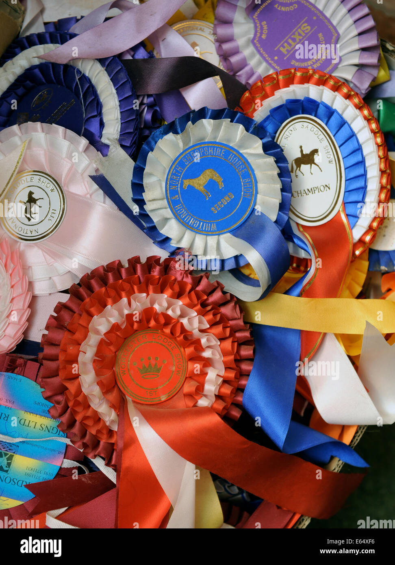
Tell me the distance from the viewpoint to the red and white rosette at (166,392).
About 47.7 centimetres from the camera.
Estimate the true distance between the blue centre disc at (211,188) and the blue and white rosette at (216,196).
The distance is about 0.6 centimetres.
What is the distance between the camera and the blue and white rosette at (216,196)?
Somewhere near 49.1 centimetres.
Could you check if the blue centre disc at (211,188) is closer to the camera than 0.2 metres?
no
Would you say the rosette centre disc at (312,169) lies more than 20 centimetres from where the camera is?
yes
